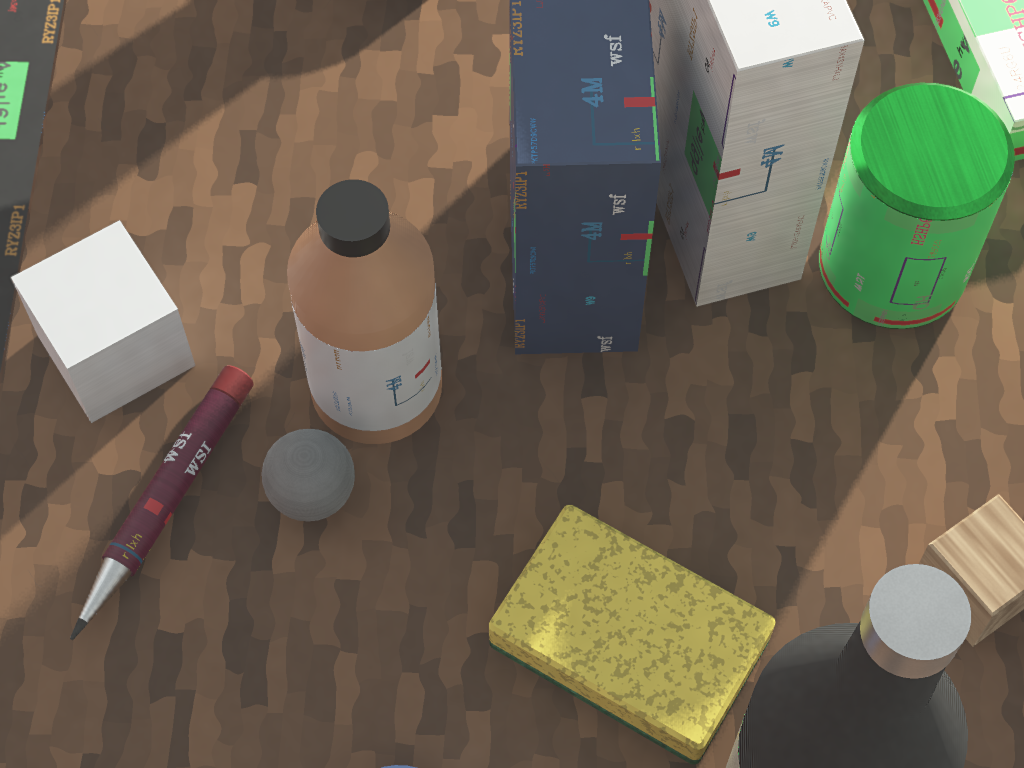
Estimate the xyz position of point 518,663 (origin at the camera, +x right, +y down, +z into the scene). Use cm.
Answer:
(0.3, 12.6, 88.0)

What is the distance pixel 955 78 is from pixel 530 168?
1.067ft

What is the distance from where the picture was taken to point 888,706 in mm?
608

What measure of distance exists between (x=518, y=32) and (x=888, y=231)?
193mm

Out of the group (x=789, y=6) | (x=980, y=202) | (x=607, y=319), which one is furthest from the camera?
(x=607, y=319)

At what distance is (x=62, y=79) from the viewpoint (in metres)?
1.027

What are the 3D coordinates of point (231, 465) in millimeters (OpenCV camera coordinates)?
(-133, 39, 926)

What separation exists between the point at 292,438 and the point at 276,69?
0.239 meters

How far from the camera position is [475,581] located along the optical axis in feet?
2.952

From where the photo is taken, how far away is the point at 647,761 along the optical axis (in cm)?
86.2

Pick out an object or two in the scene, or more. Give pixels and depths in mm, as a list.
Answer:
- box (581,172): 809 mm
- sponge (631,633): 860 mm

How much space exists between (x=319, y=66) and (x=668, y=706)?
39.8cm

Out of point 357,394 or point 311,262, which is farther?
point 357,394

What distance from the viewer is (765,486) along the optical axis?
0.921 m

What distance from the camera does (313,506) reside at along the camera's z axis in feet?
2.902

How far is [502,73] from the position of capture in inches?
40.51

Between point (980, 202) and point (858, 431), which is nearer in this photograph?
point (980, 202)

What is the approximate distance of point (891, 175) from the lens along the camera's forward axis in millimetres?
870
